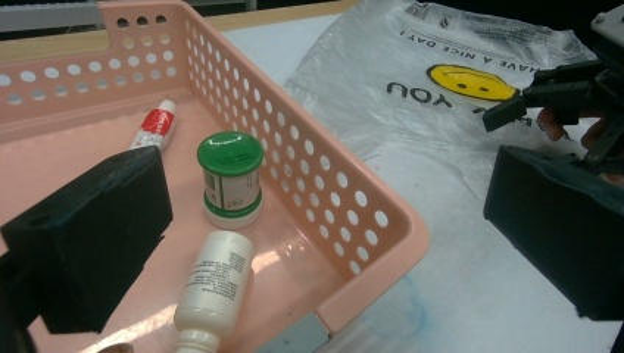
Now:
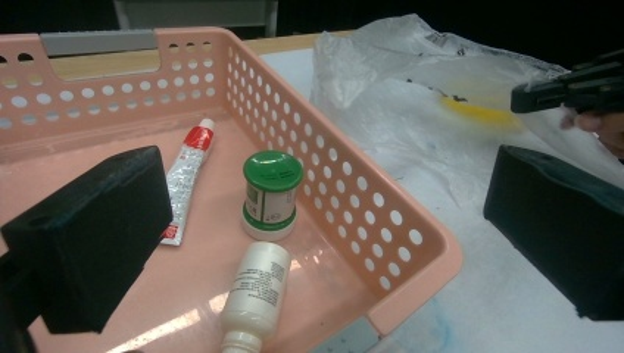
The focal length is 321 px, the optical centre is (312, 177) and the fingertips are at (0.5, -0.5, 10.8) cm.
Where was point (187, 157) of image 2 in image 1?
[143, 143]
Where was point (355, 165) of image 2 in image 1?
[317, 144]
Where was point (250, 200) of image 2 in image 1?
[208, 186]
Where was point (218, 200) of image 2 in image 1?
[179, 188]
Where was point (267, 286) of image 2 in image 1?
[224, 278]
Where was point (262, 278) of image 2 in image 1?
[219, 271]
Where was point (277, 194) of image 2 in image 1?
[235, 179]
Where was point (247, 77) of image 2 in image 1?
[206, 53]
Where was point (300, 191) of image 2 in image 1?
[266, 174]
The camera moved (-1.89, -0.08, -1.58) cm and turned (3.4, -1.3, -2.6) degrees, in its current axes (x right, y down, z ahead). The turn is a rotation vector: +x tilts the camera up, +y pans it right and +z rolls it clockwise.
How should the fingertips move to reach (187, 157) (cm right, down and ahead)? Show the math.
In image 1: (143, 143)
Lens distortion: small
Corrected for the turn = (143, 143) rotated by (-3.4, 1.3, 2.6) degrees = (154, 155)
Parallax in x = 154 - 187 = -33 px
Pixels from centre = 154 - 312 = -158 px
Depth = (focal length * move right - pixels from centre * move ahead) / parallax = (321 * (-1.89) - (-158) * (-1.58)) / (-33) = (-606.69 - 249.64) / (-33) = -856.33 / (-33) = 25.9 cm
Right of the camera = (x - centre x) * depth / focal length = (187 - 312) * 25.9 / 321 = -10.1 cm
Down from the camera = (y - centre y) * depth / focal length = (157 - 177) * 25.9 / 321 = -1.6 cm
Offset = (right, down, depth) - fingertips = (-10.1, -1.6, 25.9) - (0.5, -0.5, 10.8) = (-10.6, -1.1, 15.1) cm
Would closing now pinch that exact spot? no
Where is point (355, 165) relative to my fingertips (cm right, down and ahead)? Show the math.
In image 1: (317, 144)
Lens distortion: small
Corrected for the turn = (317, 144) rotated by (-3.4, 1.3, 2.6) degrees = (325, 164)
Parallax in x = 325 - 355 = -30 px
Pixels from centre = 325 - 312 = 13 px
Depth = (focal length * move right - pixels from centre * move ahead) / parallax = (321 * (-1.89) - 13 * (-1.58)) / (-30) = (-606.69 - (-20.54)) / (-30) = -586.15 / (-30) = 19.5 cm
Right of the camera = (x - centre x) * depth / focal length = (355 - 312) * 19.5 / 321 = 2.6 cm
Down from the camera = (y - centre y) * depth / focal length = (165 - 177) * 19.5 / 321 = -0.7 cm
Offset = (right, down, depth) - fingertips = (2.6, -0.7, 19.5) - (0.5, -0.5, 10.8) = (2.1, -0.2, 8.7) cm
Would closing now pinch that exact spot? no
